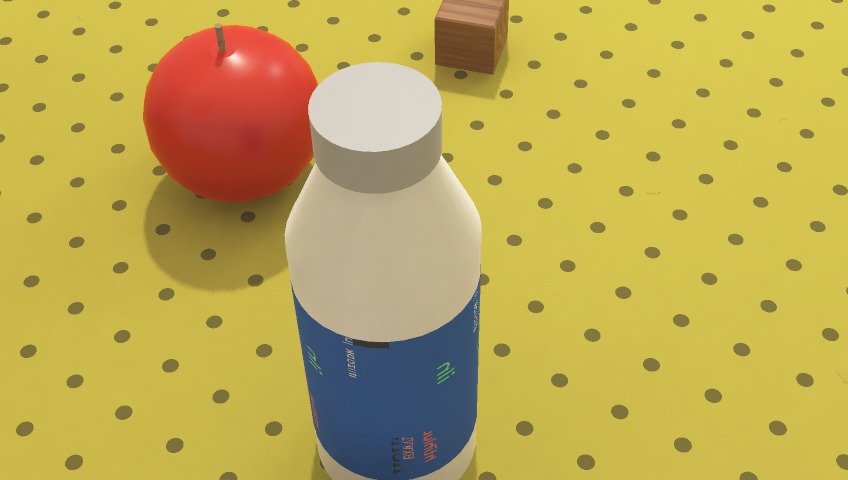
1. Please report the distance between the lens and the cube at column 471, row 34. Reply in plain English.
Around 0.465 m.
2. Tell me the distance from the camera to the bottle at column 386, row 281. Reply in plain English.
About 0.275 m.
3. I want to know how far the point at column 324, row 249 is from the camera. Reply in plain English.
Approximately 0.276 m.
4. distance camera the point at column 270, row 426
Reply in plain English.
It's 0.368 m away.
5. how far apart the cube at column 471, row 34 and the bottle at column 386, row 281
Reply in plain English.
Somewhere around 0.213 m.
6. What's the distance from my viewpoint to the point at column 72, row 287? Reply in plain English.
Approximately 0.407 m.
